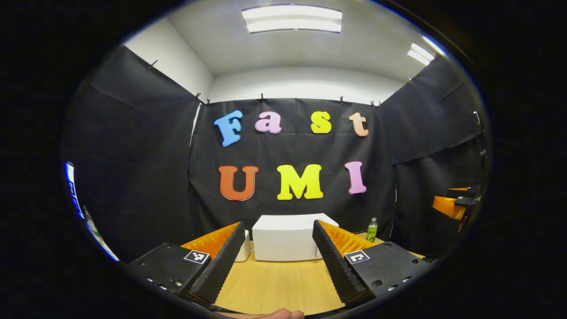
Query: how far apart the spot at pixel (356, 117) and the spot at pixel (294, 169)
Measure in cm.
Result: 80.2 centimetres
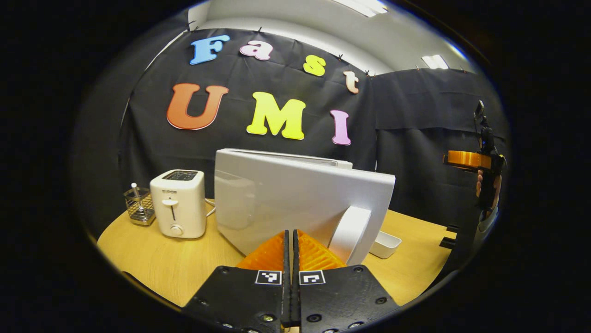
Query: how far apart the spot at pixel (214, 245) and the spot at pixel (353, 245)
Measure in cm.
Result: 28.5 centimetres
